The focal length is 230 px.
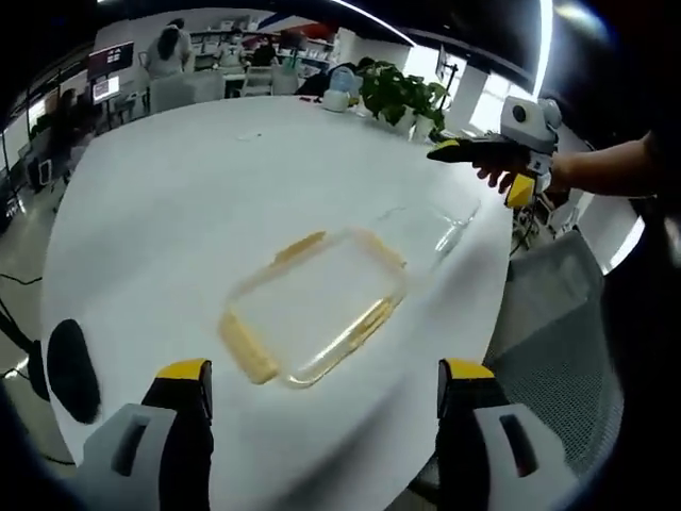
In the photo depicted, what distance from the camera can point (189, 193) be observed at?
0.268 meters

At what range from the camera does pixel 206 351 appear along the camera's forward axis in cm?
14.8

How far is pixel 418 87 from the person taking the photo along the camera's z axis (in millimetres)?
607

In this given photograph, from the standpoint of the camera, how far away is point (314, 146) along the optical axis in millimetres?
454

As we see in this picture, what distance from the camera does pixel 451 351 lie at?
0.193 meters

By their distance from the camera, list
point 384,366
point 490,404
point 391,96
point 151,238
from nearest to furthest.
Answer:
1. point 490,404
2. point 384,366
3. point 151,238
4. point 391,96

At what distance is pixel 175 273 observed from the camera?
184mm

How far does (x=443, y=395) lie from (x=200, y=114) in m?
0.893

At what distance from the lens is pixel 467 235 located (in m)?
0.351

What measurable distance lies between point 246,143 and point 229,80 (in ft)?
9.489

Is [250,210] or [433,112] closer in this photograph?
[250,210]

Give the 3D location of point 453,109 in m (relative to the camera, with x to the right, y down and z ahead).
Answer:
(2.772, -3.493, 3.888)

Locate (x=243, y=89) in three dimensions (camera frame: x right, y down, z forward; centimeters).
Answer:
(-120.5, -219.0, 214.7)

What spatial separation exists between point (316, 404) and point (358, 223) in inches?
8.70

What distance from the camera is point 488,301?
0.252 metres

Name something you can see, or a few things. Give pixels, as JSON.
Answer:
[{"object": "clear container", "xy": [319, 309]}]

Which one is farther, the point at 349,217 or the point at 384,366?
the point at 349,217

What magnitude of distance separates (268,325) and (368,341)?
87 millimetres
